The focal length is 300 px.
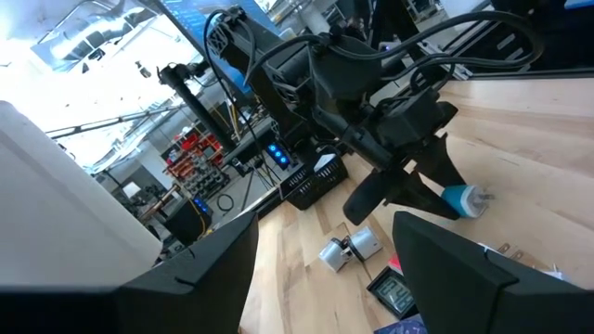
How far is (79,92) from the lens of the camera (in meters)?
3.572

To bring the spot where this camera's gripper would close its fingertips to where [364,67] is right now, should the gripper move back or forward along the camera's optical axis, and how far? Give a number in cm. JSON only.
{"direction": "forward", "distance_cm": 17.8}

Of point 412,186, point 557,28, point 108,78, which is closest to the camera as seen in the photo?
point 412,186

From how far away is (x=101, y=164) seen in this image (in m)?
3.817

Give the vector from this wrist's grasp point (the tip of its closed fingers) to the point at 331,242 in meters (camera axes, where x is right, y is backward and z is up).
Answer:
(0.034, -0.299, -0.080)

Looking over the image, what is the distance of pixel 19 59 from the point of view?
312.1 cm

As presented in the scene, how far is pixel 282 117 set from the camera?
2.219ft

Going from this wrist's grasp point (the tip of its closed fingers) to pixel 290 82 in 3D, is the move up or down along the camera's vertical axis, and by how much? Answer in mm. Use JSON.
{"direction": "up", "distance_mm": 126}

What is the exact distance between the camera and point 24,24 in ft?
9.673

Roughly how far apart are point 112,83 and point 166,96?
630mm

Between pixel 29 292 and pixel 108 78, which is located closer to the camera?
pixel 29 292

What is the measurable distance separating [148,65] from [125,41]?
0.357 meters

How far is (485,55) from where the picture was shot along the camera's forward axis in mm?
705

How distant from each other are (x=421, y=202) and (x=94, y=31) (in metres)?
4.229

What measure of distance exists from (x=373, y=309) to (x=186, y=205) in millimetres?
4091

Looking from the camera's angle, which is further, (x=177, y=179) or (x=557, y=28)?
(x=177, y=179)

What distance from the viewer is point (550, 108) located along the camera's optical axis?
0.372 metres

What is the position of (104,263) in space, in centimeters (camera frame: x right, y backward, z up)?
(-20.9, -31.9, -10.1)

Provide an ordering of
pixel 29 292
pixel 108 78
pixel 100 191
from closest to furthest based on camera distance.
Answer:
pixel 29 292, pixel 100 191, pixel 108 78

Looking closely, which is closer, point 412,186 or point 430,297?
point 430,297

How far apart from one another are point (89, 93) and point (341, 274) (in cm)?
428.6

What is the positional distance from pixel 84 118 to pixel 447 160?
4414mm

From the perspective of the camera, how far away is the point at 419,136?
29.2 centimetres

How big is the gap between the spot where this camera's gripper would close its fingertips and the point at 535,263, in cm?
22.6

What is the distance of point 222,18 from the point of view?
469 mm

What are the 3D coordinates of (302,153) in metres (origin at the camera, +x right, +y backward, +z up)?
(0.006, -0.753, 0.041)

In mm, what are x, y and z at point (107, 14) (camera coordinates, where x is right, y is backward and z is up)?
(-2173, -3357, 1759)
